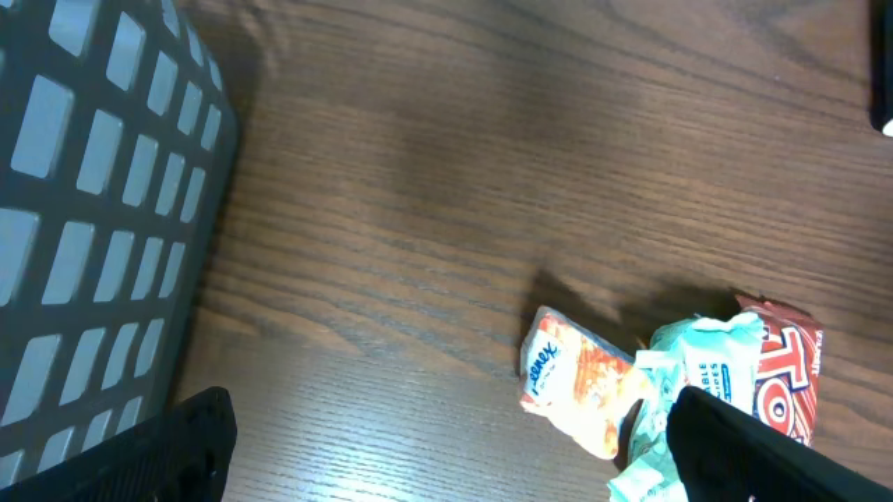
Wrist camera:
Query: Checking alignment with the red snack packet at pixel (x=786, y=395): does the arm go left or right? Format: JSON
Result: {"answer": "right"}
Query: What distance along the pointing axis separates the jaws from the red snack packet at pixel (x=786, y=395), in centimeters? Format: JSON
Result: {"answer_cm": 11.1}
